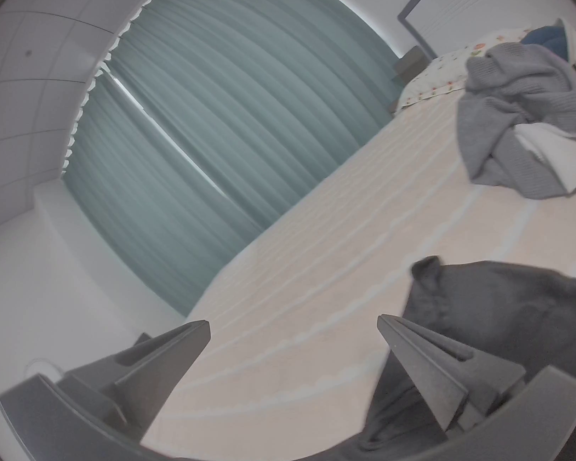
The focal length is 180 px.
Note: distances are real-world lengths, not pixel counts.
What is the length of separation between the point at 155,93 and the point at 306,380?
1.915 m

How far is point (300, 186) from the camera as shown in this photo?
1309 mm

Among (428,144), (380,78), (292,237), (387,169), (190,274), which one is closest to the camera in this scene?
(428,144)

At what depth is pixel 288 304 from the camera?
322mm

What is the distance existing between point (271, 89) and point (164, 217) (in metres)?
1.416

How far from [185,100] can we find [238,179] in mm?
765

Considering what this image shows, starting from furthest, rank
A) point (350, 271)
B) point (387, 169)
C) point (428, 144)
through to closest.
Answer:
point (387, 169) > point (428, 144) > point (350, 271)

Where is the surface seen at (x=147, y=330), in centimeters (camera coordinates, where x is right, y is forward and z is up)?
(-157.7, 159.4, -112.4)

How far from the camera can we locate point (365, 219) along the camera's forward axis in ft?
1.134

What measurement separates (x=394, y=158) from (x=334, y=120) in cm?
85.6

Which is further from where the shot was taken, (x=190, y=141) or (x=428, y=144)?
(x=190, y=141)

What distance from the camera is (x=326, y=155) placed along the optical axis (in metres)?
1.210

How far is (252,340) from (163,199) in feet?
5.312

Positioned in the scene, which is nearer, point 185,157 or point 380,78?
point 380,78

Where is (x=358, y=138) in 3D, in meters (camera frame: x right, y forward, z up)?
(0.494, 1.148, 0.642)

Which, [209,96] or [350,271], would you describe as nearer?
[350,271]

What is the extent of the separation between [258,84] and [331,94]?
50.9cm

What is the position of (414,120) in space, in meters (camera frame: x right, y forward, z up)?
(0.510, 0.577, 0.442)

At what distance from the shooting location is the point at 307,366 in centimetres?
18.3

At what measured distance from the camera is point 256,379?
0.712 feet

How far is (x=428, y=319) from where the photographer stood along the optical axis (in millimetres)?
116

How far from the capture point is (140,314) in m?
1.625

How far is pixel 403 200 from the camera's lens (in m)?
0.288
